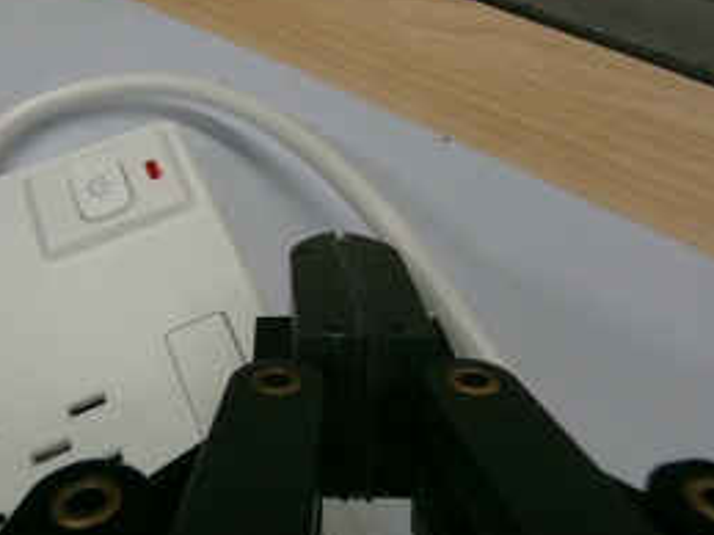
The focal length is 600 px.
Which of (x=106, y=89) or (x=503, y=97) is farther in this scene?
(x=503, y=97)

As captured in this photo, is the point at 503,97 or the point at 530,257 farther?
the point at 503,97

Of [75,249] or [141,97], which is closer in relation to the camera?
[75,249]

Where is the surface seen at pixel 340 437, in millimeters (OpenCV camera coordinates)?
(-2, 22, 80)

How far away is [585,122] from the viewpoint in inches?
9.05

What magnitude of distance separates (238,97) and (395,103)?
78 millimetres

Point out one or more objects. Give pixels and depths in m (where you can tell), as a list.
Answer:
- square push button (100,191): 0.141 m
- thick white cord (257,122)

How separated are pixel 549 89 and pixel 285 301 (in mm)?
144

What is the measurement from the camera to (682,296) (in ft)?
0.557

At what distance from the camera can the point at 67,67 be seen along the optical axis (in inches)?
7.91

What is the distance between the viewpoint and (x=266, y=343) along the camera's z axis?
8.6cm

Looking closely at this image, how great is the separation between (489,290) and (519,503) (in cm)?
11.4

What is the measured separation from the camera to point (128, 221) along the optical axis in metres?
0.138

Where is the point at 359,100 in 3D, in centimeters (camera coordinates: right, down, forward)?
(0.0, -5.5, 19.8)

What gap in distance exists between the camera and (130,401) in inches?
4.68

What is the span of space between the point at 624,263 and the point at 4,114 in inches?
7.44

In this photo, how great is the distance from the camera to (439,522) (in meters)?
0.073

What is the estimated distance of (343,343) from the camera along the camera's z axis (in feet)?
0.258
